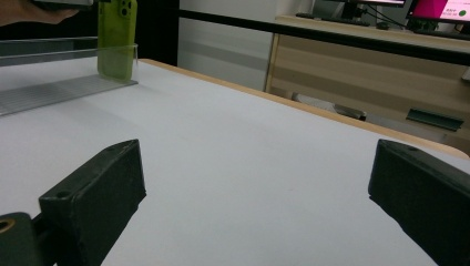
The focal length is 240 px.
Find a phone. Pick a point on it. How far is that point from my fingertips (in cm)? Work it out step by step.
Where the fingertips would meet: pixel (253, 146), depth ≈ 11.2 cm
Phone: pixel (114, 28), depth ≈ 44.0 cm
Ahead = object depth − fingertip depth = 44.0 − 11.2 = 32.8 cm
Right of the fingertips ≈ -22.9 cm
Down from the fingertips ≈ -19.9 cm
Total distance = √(ahead² + right² + down²) = √(32.8² + (-22.9)² + (-19.9)²) = 44.7 cm
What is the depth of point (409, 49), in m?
0.89
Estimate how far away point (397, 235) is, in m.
0.20
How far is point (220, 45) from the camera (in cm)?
163.5
